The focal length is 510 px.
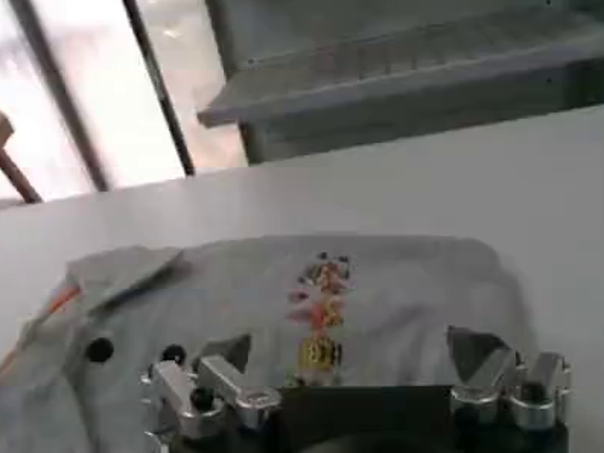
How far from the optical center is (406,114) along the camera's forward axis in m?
1.409

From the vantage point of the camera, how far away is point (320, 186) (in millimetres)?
484

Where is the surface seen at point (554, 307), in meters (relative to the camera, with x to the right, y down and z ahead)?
(0.141, 0.045, 0.269)

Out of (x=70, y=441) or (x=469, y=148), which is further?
(x=469, y=148)

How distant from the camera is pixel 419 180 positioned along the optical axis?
44.8 centimetres

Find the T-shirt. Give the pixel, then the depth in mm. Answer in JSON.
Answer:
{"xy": [303, 298], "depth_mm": 310}

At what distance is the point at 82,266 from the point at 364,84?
2.608ft

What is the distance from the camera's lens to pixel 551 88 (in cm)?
131.6

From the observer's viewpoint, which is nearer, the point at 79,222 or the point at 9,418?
the point at 9,418

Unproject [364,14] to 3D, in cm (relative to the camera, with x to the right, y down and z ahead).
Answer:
(16.6, -55.7, 132.7)

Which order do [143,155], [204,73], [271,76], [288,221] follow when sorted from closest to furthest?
[288,221], [271,76], [204,73], [143,155]

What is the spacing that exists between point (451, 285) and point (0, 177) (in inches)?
83.38

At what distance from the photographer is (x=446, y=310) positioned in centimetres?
28.8

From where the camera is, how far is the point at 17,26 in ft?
5.737

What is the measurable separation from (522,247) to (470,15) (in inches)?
45.93

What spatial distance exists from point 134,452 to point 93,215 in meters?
0.363

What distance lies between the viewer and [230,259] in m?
0.348

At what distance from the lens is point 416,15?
1.314m
